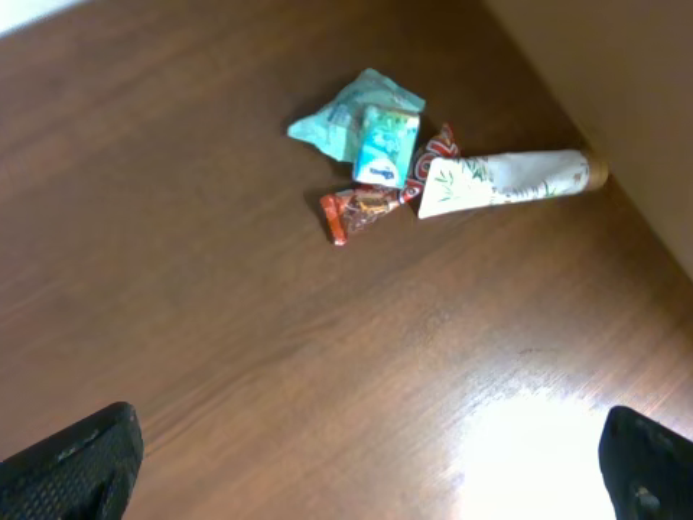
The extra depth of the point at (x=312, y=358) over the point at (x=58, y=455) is 38.8 centimeters.
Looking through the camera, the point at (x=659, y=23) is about 41.6 centimeters away.
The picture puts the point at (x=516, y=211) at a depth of 52.6 centimeters.
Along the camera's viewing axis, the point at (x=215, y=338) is 45.3 centimeters out.
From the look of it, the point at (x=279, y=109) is 50.9 centimeters from the camera.
